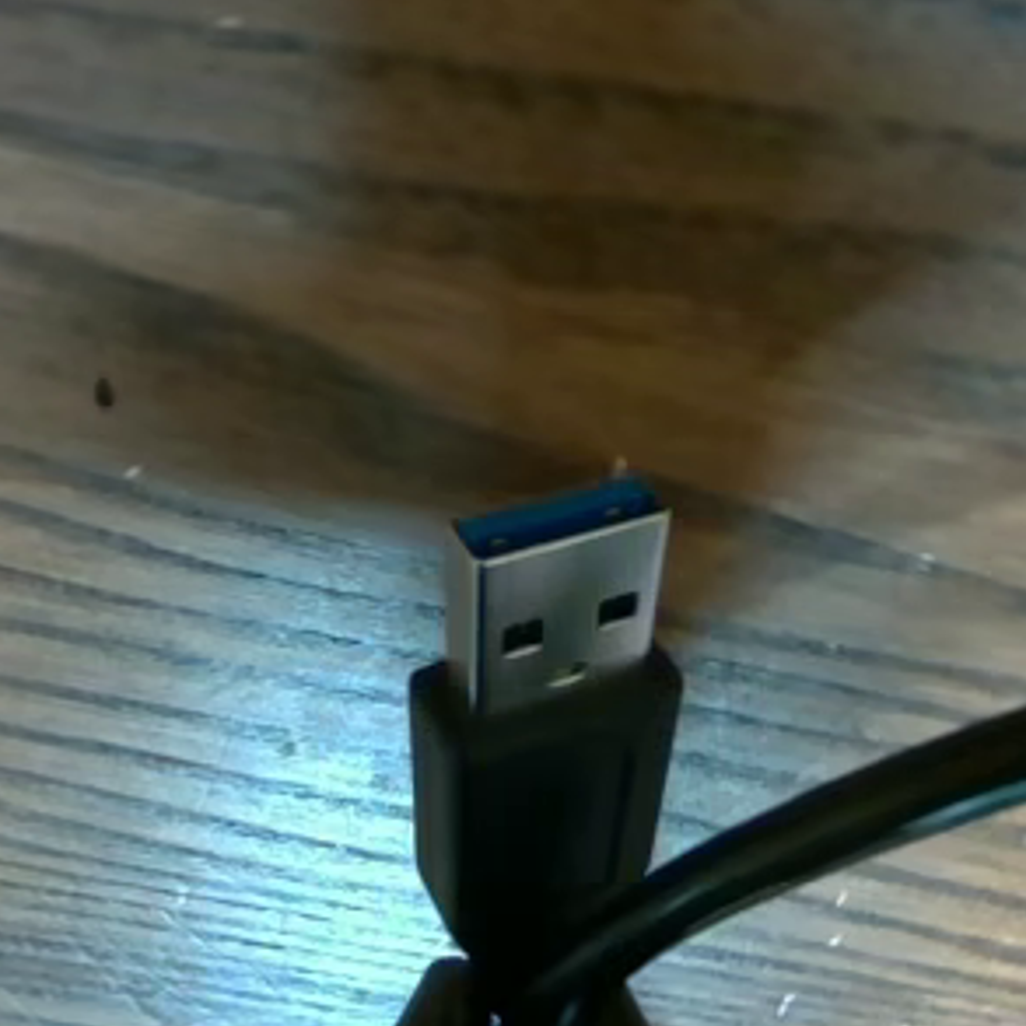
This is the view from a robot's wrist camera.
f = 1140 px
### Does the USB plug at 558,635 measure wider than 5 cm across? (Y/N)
N

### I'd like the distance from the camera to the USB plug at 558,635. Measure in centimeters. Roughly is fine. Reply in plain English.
In this image, the depth of the USB plug at 558,635 is roughly 8 cm.

